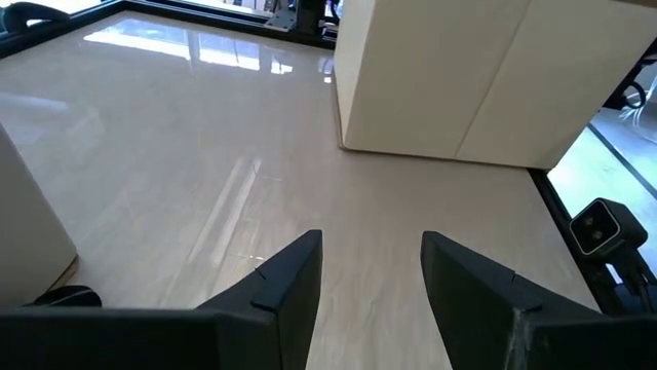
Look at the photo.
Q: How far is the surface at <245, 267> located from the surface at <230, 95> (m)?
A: ~0.291 meters.
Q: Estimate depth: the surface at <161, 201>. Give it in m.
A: ~0.302 meters.
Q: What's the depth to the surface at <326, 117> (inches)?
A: ~18.4 inches.
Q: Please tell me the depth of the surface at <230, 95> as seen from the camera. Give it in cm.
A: ~46.9 centimeters.
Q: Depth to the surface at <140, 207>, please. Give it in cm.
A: ~29.4 centimeters.
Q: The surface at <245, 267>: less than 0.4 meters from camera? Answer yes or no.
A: Yes.
